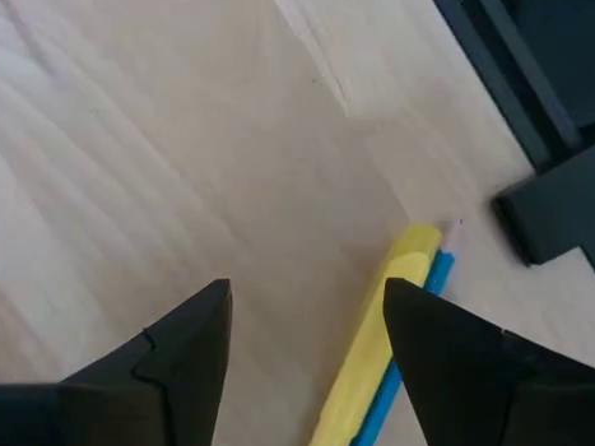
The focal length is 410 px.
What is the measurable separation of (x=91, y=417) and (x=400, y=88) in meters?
0.131

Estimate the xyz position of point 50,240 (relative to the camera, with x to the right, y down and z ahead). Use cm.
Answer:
(-7.6, 0.5, 12.2)

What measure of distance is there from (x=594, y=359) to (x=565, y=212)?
0.054 metres

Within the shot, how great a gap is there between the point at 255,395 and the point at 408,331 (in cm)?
6.2

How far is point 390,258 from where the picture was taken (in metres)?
0.133

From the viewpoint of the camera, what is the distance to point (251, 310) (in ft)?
0.427

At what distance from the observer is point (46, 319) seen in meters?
0.121

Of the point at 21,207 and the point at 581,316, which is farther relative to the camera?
the point at 581,316

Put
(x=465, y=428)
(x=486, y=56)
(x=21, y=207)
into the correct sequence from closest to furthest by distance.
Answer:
(x=465, y=428) → (x=21, y=207) → (x=486, y=56)

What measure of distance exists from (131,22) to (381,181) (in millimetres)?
94

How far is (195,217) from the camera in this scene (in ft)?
0.420

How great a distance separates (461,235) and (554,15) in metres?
0.085

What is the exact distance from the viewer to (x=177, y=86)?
0.420 feet

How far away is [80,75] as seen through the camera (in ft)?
0.406

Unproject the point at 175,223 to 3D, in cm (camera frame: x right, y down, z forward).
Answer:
(-3.8, 0.0, 12.7)

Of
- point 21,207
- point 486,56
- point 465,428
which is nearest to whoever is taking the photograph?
point 465,428

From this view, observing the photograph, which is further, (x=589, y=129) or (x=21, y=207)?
(x=589, y=129)

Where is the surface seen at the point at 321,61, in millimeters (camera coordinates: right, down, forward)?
(8, -52, 135)

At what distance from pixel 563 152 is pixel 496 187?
2.7 cm

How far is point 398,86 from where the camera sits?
13.9cm

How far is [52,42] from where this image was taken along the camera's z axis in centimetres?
12.3

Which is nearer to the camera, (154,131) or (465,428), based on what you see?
(465,428)

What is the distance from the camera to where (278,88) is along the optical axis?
0.436 feet
